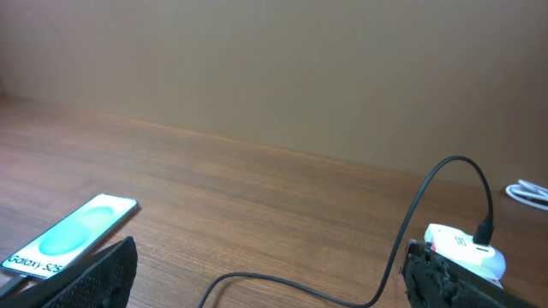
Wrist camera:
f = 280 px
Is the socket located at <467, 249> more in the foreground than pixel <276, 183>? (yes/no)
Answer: Yes
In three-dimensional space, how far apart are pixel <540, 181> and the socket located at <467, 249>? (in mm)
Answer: 388 mm or so.
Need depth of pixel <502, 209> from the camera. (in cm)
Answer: About 49.9 cm from the camera.
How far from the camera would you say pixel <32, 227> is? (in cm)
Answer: Close to 34.8 cm.
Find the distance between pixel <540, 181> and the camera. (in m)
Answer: Approximately 0.535 m.
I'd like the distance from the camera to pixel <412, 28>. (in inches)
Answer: About 19.4 in.
